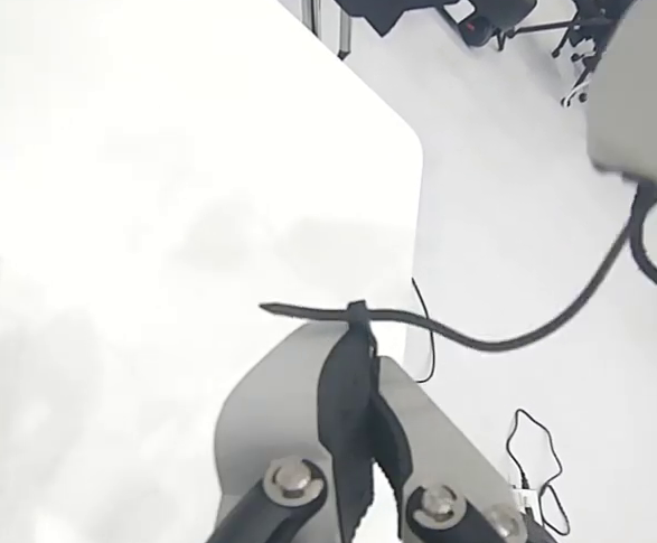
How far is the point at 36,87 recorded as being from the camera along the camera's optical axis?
34.5 cm

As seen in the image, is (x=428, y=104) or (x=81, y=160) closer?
(x=81, y=160)

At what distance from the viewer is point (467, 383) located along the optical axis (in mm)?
1754

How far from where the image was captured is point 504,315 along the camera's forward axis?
2037mm

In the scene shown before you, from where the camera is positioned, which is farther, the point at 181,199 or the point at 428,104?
the point at 428,104

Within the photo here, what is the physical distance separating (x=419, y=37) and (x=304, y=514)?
2657 mm

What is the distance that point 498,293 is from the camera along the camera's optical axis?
2076mm

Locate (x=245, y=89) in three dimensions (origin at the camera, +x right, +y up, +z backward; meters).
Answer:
(-0.067, 0.148, -0.470)

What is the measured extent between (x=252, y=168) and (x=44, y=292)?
0.193 m

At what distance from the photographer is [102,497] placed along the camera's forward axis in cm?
26.0

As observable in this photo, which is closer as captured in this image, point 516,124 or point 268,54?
point 268,54

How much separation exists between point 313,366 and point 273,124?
0.398 m

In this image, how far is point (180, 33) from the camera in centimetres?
44.8

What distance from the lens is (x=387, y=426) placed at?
101 millimetres

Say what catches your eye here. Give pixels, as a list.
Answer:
- thin black zip tie (311,315)

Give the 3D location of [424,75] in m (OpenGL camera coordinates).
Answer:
(0.407, 0.817, -2.373)

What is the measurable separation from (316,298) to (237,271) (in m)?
0.069

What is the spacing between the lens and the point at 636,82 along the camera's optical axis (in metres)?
0.084
